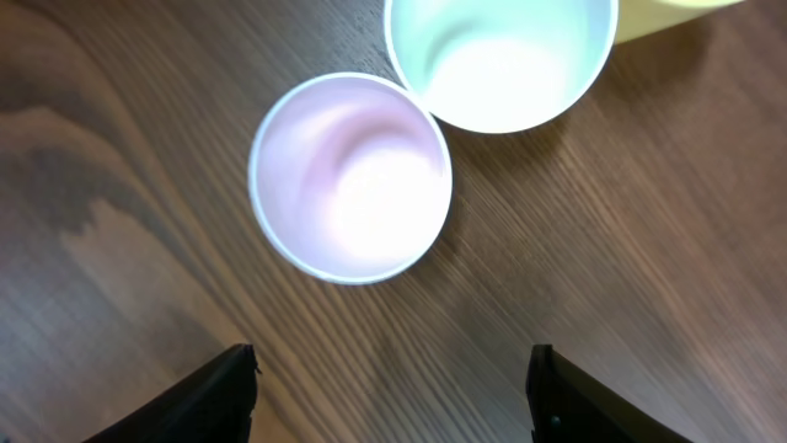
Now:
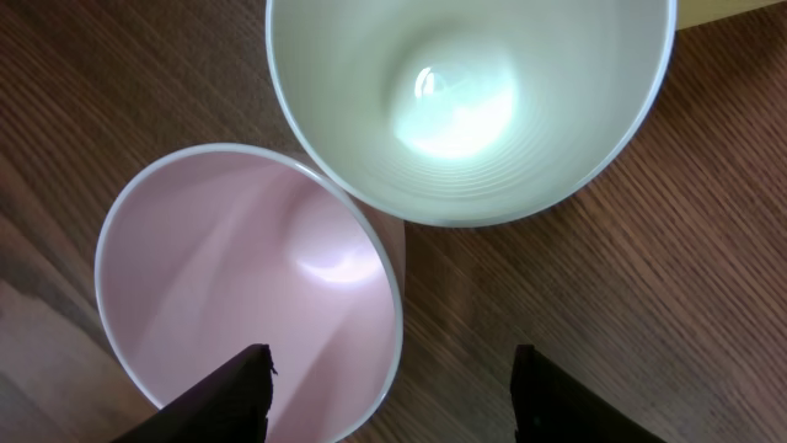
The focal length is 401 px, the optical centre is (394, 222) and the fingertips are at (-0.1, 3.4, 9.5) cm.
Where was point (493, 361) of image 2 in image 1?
[490, 279]
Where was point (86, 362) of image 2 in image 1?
[165, 271]
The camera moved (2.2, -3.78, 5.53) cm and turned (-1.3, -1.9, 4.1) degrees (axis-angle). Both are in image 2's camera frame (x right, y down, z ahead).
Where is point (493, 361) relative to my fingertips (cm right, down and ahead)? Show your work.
Match in image 1: (490, 279)
Lens distortion: small
Without the rotation = (490, 279) rotated by (1.3, 1.9, -4.1) degrees = (507, 263)
Parallax in y = 263 − 361 = -98 px
Pixels from centre = 263 − 222 = 41 px
Depth = (focal length × move down − pixels from centre × move ahead) ÷ parallax = (401 × (-3.78) − 41 × 5.53) ÷ (-98) = (-1515.78 − 226.73) ÷ (-98) = -1742.51 ÷ (-98) = 17.8 cm
Right of the camera = (x − centre x) × depth ÷ focal length = (493 − 394) × 17.8 ÷ 401 = 4.4 cm
Down from the camera = (y − centre y) × depth ÷ focal length = (361 − 222) × 17.8 ÷ 401 = 6.2 cm
From the fingertips = (right, down, depth) − fingertips = (4.4, 6.2, 17.8) − (-0.1, 3.4, 9.5) = (4.5, 2.8, 8.3) cm
Would closing now pinch that exact spot? no
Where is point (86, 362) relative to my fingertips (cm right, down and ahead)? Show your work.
Match in image 1: (165, 271)
Lens distortion: small
Without the rotation = (165, 271) rotated by (1.3, 1.9, -4.1) degrees = (187, 276)
Parallax in x = 187 − 86 = 101 px
Pixels from centre = 187 − 394 = -207 px
Depth = (focal length × move right − pixels from centre × move ahead) ÷ parallax = (401 × 2.2 − (-207) × 5.53) ÷ 101 = (882.2 − (-1144.71)) ÷ 101 = 2026.91 ÷ 101 = 20.1 cm
Right of the camera ≈ -15.7 cm
Down from the camera ≈ 7.1 cm
From the fingertips = (right, down, depth) − fingertips = (-15.7, 7.1, 20.1) − (-0.1, 3.4, 9.5) = (-15.6, 3.7, 10.6) cm
Would closing now pinch that exact spot? no
